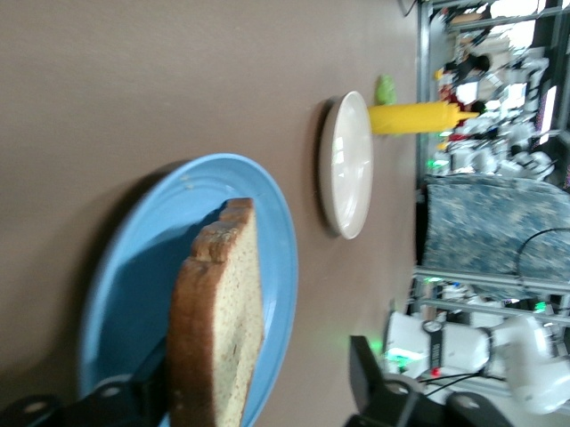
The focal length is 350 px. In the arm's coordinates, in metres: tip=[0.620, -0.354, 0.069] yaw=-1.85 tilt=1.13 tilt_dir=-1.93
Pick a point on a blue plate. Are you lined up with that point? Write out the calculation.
Blue plate: pixel (266, 223)
Where the gripper would land if lowered straight down: (237, 340)
Offset right in the image ≈ 0.112 m
Offset up in the image ≈ 0.037 m
Image right, in the arm's axes = (cos(yaw), sin(yaw)) = (cos(-1.85), sin(-1.85)) = (-0.276, -0.961)
Image up, in the arm's axes = (-sin(yaw), cos(yaw)) = (0.961, -0.276)
Move = offset right * image right + offset up * image up = 0.112 * (-0.276, -0.961) + 0.037 * (0.961, -0.276) = (0.005, -0.118) m
Goal = tip + move = (0.620, -0.354) + (0.005, -0.118) = (0.625, -0.472) m
Length of the move = sqrt(0.005^2 + (-0.118)^2) = 0.118 m
Lined up (within 0.02 m)? 0.118 >= 0.02, so no
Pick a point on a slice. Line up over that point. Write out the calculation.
Slice: pixel (218, 329)
Where the gripper would land if lowered straight down: (237, 340)
Offset right in the image ≈ -0.030 m
Offset up in the image ≈ 0.022 m
Image right, in the arm's axes = (cos(yaw), sin(yaw)) = (cos(-1.85), sin(-1.85)) = (-0.276, -0.961)
Image up, in the arm's axes = (-sin(yaw), cos(yaw)) = (0.961, -0.276)
Move = offset right * image right + offset up * image up = -0.030 * (-0.276, -0.961) + 0.022 * (0.961, -0.276) = (0.029, 0.023) m
Goal = tip + move = (0.620, -0.354) + (0.029, 0.023) = (0.649, -0.331) m
Length of the move = sqrt(0.029^2 + 0.023^2) = 0.037 m
Lined up to begin with (within 0.02 m)? 0.037 >= 0.02, so no
